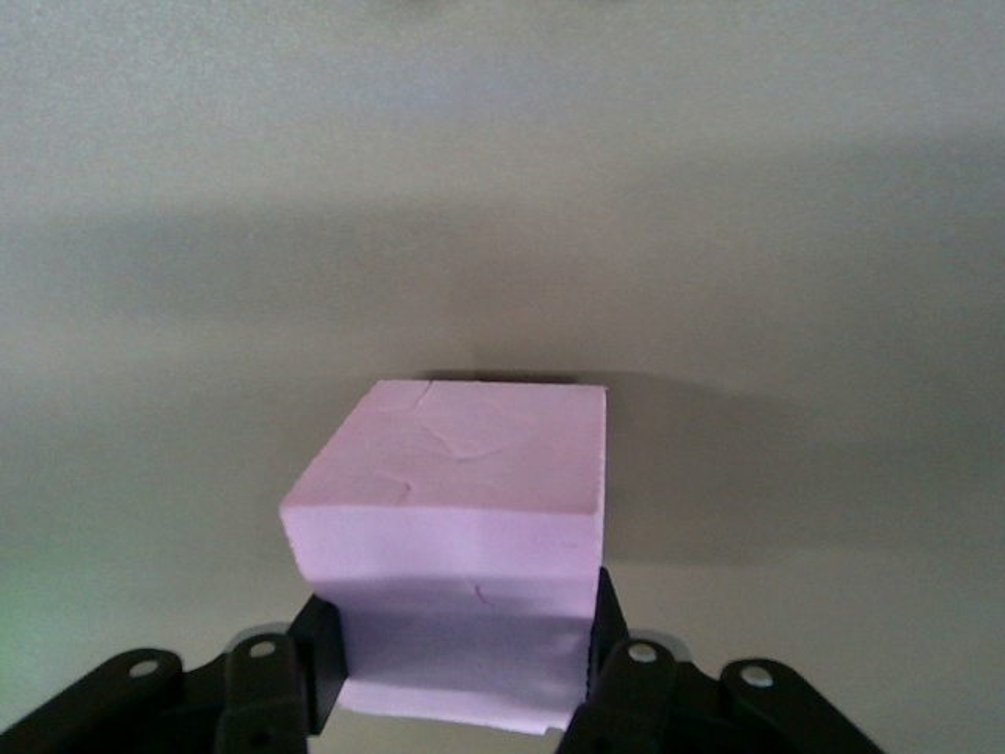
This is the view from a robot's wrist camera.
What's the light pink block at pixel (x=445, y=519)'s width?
Probably around 2.4 in.
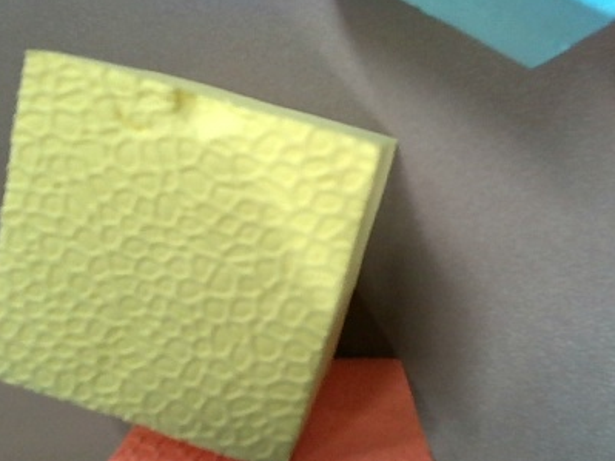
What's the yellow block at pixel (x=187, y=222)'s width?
Probably around 2.3 in.
